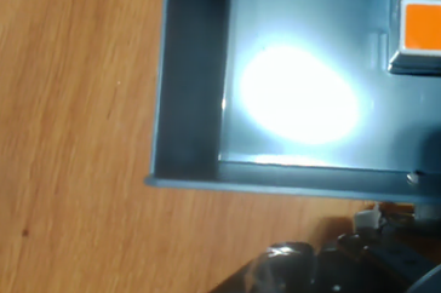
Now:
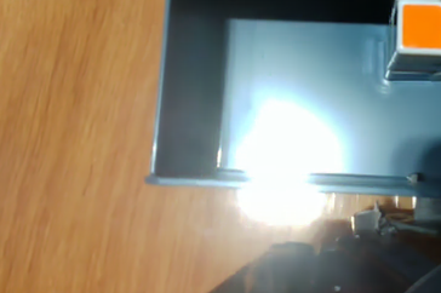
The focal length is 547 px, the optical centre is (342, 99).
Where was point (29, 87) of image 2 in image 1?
[50, 13]
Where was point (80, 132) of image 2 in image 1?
[103, 57]
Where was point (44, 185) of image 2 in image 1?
[68, 110]
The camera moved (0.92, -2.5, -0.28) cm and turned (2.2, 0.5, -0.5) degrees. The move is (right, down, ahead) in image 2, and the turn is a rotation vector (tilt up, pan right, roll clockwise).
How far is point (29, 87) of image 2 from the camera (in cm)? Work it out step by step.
Match in image 1: (50, 13)
Lens distortion: small
Without the rotation = (50, 13) rotated by (-2.2, -0.5, 0.5) degrees = (46, 31)
Parallax in y = 31 - 87 = -56 px
Pixels from centre = 31 - 99 = -68 px
Depth = (focal length · move down - pixels from centre · move ahead) / parallax = (547 · (-2.5) - (-68) · (-0.28)) / (-56) = (-1367.5 - 19.04) / (-56) = -1386.54 / (-56) = 24.8 cm
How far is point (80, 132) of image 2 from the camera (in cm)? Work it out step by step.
Match in image 1: (103, 57)
Lens distortion: small
Without the rotation = (103, 57) rotated by (-2.2, -0.5, 0.5) degrees = (98, 76)
Parallax in y = 76 - 132 = -56 px
Pixels from centre = 76 - 99 = -23 px
Depth = (focal length · move down - pixels from centre · move ahead) / parallax = (547 · (-2.5) - (-23) · (-0.28)) / (-56) = (-1367.5 - 6.44) / (-56) = -1373.94 / (-56) = 24.5 cm
